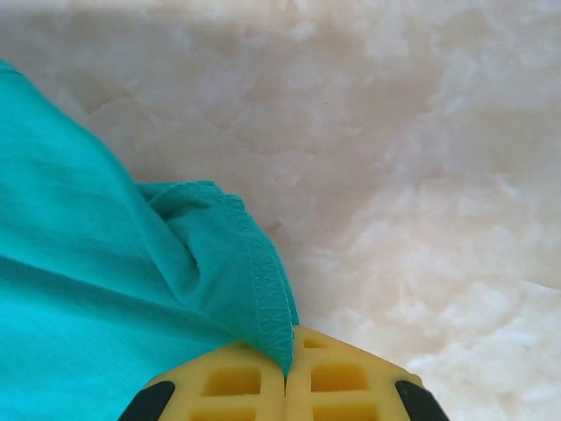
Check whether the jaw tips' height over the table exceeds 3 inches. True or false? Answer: true
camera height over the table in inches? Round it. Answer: 8 inches
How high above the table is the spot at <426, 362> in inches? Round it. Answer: 0 inches
